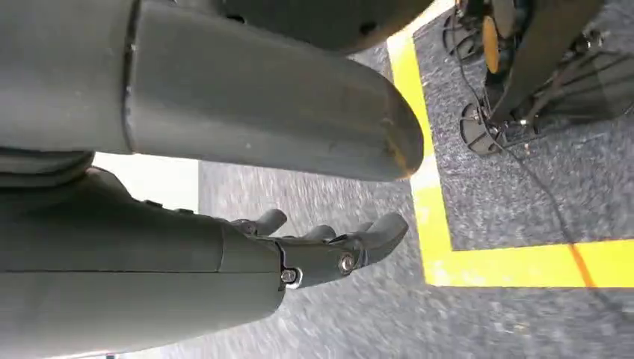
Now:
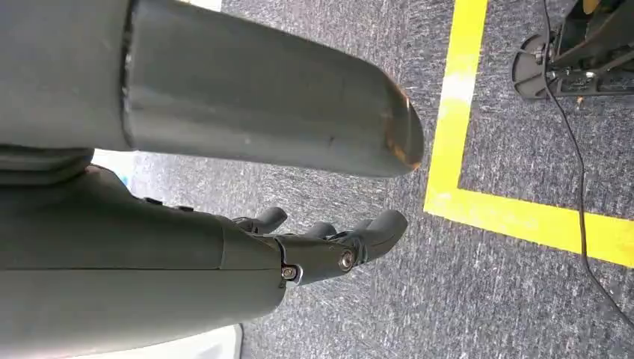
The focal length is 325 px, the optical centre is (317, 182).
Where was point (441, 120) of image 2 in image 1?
[416, 193]
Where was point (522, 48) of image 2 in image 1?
[462, 116]
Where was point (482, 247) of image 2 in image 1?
[497, 306]
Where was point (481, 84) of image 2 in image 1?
[441, 153]
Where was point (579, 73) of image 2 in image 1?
[516, 124]
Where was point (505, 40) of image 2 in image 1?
[447, 113]
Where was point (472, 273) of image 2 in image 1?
[497, 338]
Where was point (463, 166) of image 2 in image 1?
[450, 229]
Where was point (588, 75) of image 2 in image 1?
[523, 122]
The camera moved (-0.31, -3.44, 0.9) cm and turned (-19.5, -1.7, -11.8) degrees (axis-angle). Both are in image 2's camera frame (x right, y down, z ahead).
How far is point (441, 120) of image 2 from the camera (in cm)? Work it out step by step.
Match in image 1: (416, 193)
Lens distortion: small
With the camera's turn undone = (416, 193) rotated by (19.5, 1.7, 11.8) degrees = (438, 102)
Shift in y = 102 - 120 = -18 px
Pixels from centre = 102 - 182 = -80 px
Depth = (focal length * move down - pixels from centre * move ahead) / shift = (325 * (-3.44) - (-80) * 0.9) / (-18) = (-1118 - (-72)) / (-18) = -1046 / (-18) = 58.1 cm
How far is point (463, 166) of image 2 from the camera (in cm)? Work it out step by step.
Match in image 1: (450, 229)
Lens distortion: small
With the camera's turn undone = (450, 229) rotated by (19.5, 1.7, 11.8) degrees = (460, 146)
Shift in y = 146 - 166 = -20 px
Pixels from centre = 146 - 182 = -36 px
Depth = (focal length * move down - pixels from centre * move ahead) / shift = (325 * (-3.44) - (-36) * 0.9) / (-20) = (-1118 - (-32.4)) / (-20) = -1085.6 / (-20) = 54.3 cm
